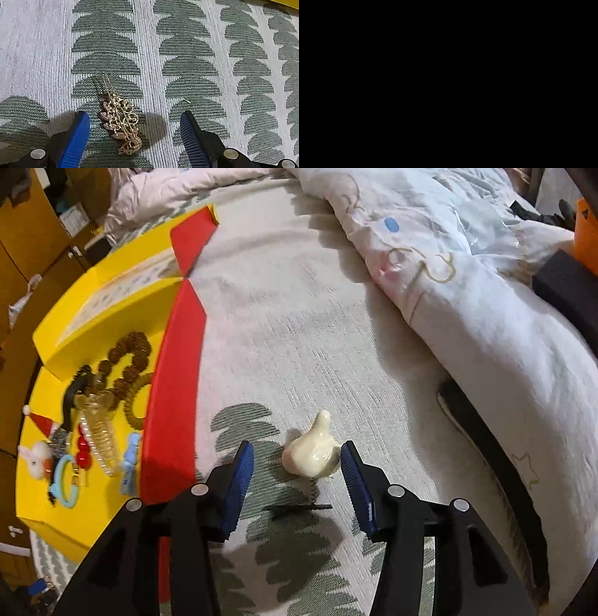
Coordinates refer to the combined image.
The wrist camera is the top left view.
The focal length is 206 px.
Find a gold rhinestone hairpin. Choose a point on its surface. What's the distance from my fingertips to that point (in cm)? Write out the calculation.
Where the fingertips would meet: pixel (131, 116), depth: about 13.1 cm
Gold rhinestone hairpin: pixel (119, 120), depth: about 12.9 cm
Ahead = object depth - fingertip depth = 12.9 - 13.1 = -0.2 cm
Right of the fingertips: about -0.7 cm
Down from the fingertips: about 0.2 cm
Total distance = sqrt(ahead^2 + right^2 + down^2) = sqrt((-0.2)^2 + (-0.7)^2 + 0.2^2) = 0.8 cm
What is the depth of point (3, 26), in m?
0.153
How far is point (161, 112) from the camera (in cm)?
13.8
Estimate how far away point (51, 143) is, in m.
0.085
